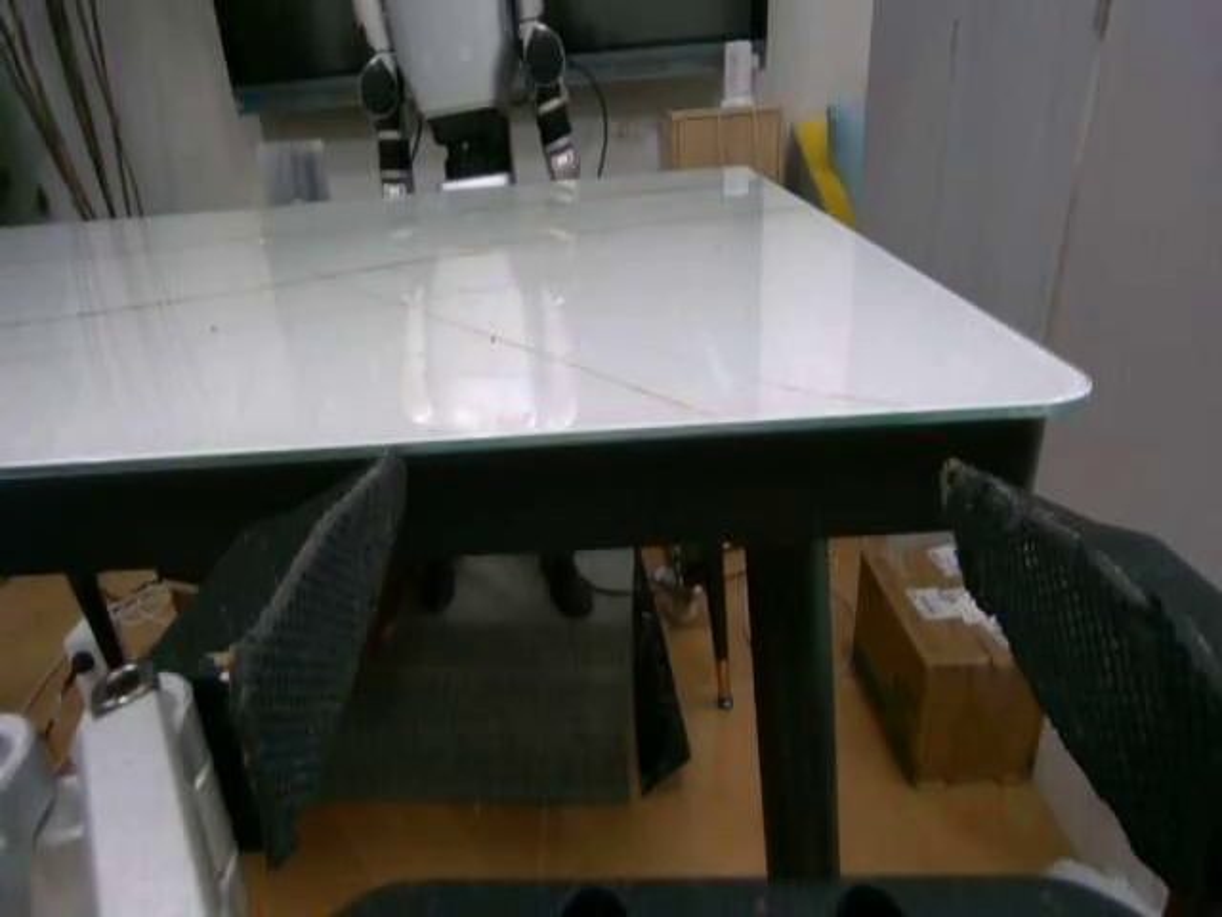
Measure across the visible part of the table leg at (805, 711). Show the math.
Real size ≈ 4.3 cm
Opposite edges: (757, 714), (833, 710)
Size in the image = √((833 - 757)² + (714 - 710)²) = 76 px
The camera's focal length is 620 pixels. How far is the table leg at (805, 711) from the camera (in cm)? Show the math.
Distance = focal length · real size / size in the image = 620 · 4.3 / 76 = 35.1 cm
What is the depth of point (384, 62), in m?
1.029
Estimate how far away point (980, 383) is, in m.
0.238
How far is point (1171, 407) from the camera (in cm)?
75.4
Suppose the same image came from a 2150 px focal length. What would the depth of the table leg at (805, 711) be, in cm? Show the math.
Distance = focal length · real size / size in the image = 2150 · 4.3 / 76 = 121.6 cm
